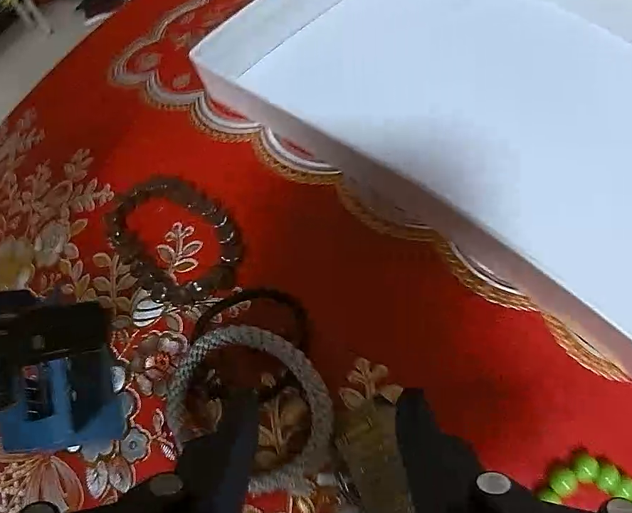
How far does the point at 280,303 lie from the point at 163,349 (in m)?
0.052

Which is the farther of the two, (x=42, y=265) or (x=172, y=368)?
(x=42, y=265)

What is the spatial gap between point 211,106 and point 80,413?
16.5 cm

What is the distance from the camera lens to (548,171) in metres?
0.168

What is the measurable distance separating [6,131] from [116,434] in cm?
26.1

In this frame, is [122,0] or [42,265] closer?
[42,265]

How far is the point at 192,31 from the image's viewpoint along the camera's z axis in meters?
0.264

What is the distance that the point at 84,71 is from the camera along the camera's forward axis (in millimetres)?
275

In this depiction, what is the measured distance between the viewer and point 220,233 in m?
0.185

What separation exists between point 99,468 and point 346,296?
0.124 m

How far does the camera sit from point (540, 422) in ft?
0.426

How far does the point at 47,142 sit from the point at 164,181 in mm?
119

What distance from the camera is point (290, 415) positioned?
0.483 feet

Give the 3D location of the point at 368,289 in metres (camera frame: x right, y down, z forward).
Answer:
(0.020, 0.012, 0.163)

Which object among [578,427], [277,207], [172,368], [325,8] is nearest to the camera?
[578,427]

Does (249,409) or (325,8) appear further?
(325,8)

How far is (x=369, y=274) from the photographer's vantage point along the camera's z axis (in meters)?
0.165

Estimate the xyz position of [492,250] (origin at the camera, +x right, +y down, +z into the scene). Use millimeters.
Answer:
(59, -3, 140)

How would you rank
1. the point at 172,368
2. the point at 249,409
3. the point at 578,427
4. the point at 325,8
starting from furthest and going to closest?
the point at 325,8
the point at 172,368
the point at 578,427
the point at 249,409

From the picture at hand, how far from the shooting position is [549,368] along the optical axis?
0.450 feet

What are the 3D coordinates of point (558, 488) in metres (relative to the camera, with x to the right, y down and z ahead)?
(0.080, 0.075, 0.113)

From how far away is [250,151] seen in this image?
0.202 m

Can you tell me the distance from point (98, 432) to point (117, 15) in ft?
1.088
